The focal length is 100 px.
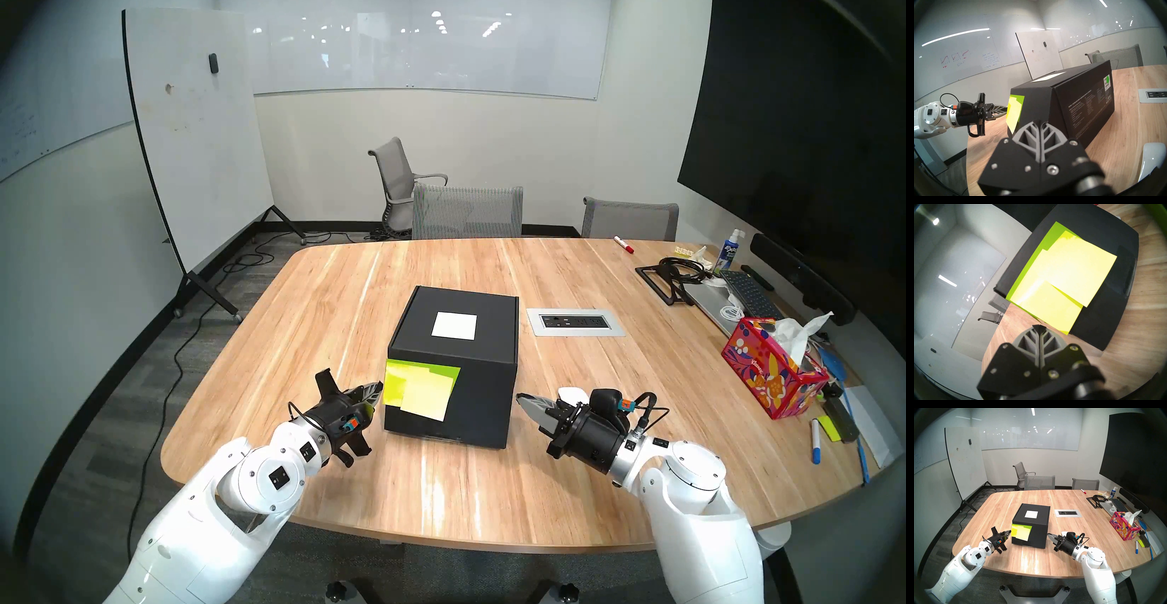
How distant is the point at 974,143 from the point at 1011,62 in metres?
2.03

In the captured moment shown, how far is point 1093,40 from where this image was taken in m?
2.13

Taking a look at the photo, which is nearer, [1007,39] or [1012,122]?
[1012,122]

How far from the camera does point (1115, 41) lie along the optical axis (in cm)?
180.2

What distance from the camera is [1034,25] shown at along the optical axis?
8.384 ft

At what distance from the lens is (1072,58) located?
8.926ft

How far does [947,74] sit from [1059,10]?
10.097ft

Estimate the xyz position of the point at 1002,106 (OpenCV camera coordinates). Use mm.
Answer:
(-128, 38, 330)

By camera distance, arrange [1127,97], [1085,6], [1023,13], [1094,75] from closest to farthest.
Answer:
[1094,75] → [1127,97] → [1085,6] → [1023,13]

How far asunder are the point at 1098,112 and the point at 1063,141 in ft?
0.57

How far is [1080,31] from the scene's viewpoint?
7.356 feet

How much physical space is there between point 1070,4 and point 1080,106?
3.13 m

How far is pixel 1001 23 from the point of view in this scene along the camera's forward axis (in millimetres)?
1947

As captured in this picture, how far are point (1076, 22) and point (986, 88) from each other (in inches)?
105.38

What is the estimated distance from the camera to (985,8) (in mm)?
1679

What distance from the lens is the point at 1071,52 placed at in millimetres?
2659

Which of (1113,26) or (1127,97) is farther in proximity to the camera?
(1113,26)

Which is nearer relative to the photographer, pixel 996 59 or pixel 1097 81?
pixel 1097 81

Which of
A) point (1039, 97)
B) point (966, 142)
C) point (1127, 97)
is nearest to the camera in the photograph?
point (1039, 97)

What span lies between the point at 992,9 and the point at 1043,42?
4.791ft

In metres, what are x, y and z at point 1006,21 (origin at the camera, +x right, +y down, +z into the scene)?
(-0.765, -1.728, 2.016)

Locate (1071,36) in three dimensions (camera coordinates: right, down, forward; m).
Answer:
(0.878, -1.608, 2.468)

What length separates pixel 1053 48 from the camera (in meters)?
2.65
